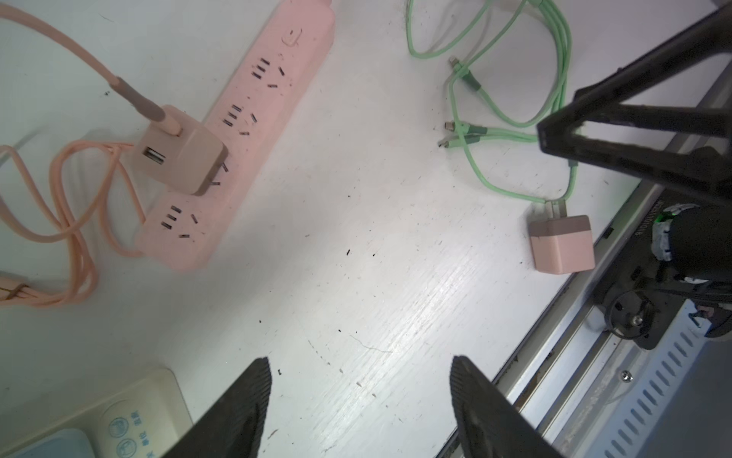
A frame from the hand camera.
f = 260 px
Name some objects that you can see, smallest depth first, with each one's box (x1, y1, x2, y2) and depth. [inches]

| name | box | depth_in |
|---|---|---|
| pink power strip | [136, 0, 335, 271] | 7.4 |
| pink cable | [0, 140, 145, 306] | 7.9 |
| pink charger | [528, 202, 595, 274] | 8.7 |
| green charging cable | [406, 0, 577, 203] | 9.6 |

